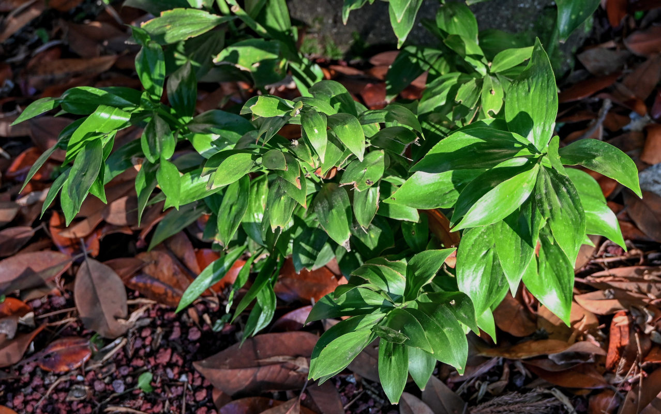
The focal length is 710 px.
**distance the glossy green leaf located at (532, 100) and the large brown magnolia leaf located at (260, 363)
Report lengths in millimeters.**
544 millimeters.

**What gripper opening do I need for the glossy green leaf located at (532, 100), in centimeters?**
6 centimeters.

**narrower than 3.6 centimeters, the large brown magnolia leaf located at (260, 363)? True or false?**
False.

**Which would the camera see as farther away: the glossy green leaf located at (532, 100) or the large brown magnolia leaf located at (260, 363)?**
The large brown magnolia leaf.

